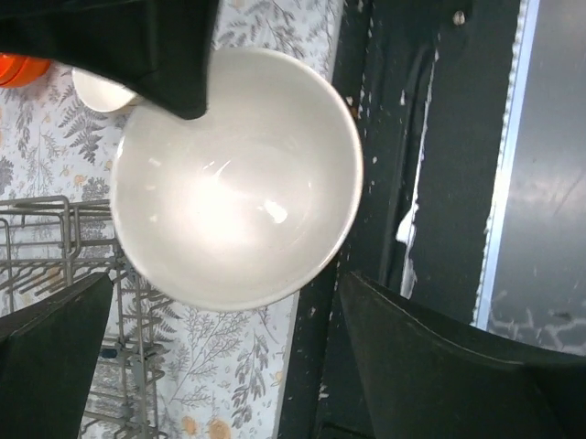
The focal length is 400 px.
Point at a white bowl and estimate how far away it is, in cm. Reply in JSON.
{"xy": [236, 182], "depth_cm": 22.0}
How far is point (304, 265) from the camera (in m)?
0.162
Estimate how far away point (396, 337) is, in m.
0.099
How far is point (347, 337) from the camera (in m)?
0.375
